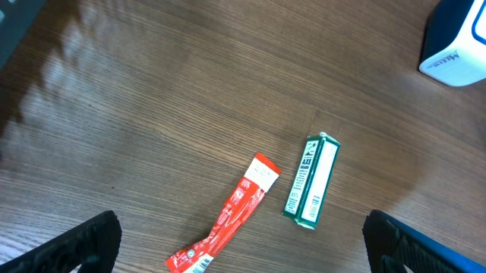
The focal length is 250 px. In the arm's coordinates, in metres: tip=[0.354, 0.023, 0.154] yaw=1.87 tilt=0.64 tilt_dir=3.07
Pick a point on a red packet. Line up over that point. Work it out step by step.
Red packet: pixel (190, 261)
Going straight down, the gripper lands at: (200, 190)
Error right in the picture ≈ -0.008 m
Error up in the picture ≈ -0.067 m
Picture right, in the arm's axes = (cos(yaw), sin(yaw)) = (cos(1.87), sin(1.87)) = (-0.295, 0.956)
Picture up, in the arm's axes = (-sin(yaw), cos(yaw)) = (-0.956, -0.295)
Move = error right × picture right + error up × picture up = -0.008 × (-0.295, 0.956) + (-0.067) × (-0.956, -0.295) = (0.066, 0.012) m
Goal = tip + move = (0.354, 0.023) + (0.066, 0.012) = (0.420, 0.035) m
Length of the move = √(0.066² + 0.012²) = 0.067 m
Lined up already (within 0.02 m)? 0.067 ≥ 0.02, so no
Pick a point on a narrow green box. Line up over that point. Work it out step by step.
Narrow green box: pixel (304, 204)
Going straight down, the gripper lands at: (200, 190)
Error right in the picture ≈ 0.104 m
Error up in the picture ≈ -0.012 m
Picture right, in the arm's axes = (cos(yaw), sin(yaw)) = (cos(1.87), sin(1.87)) = (-0.295, 0.956)
Picture up, in the arm's axes = (-sin(yaw), cos(yaw)) = (-0.956, -0.295)
Move = error right × picture right + error up × picture up = 0.104 × (-0.295, 0.956) + (-0.012) × (-0.956, -0.295) = (-0.019, 0.103) m
Goal = tip + move = (0.354, 0.023) + (-0.019, 0.103) = (0.335, 0.126) m
Length of the move = √((-0.019)² + 0.103²) = 0.105 m
Lined up already (within 0.02 m)? 0.105 ≥ 0.02, so no
